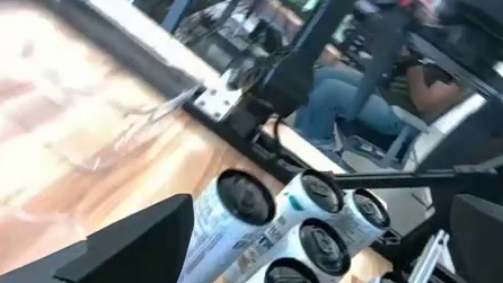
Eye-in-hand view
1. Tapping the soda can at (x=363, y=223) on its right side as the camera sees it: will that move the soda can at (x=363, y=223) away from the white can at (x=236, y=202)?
no
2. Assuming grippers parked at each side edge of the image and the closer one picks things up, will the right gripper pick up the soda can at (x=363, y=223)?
yes
